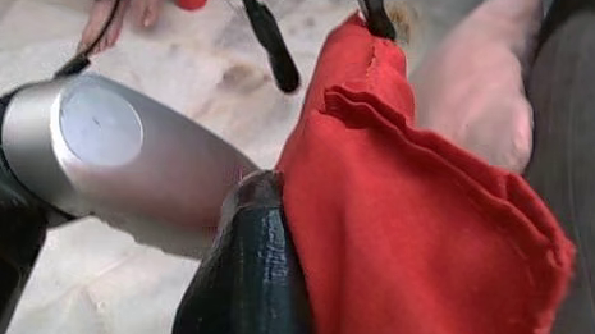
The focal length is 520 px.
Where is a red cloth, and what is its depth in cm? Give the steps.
Pixel: (438, 262)
Opposite edges: (297, 246), (548, 209)
Apparent span = √((548 - 297)² + (246 - 209)²) = 254 px
Physical span ≈ 2.9 cm
Depth = focal length · physical span / apparent span = 520 · 2.9 / 254 = 5.9 cm
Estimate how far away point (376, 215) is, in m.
0.063
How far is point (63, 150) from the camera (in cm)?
30.0
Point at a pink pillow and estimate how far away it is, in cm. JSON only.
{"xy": [472, 92], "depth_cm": 78.1}
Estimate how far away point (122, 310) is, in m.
1.006
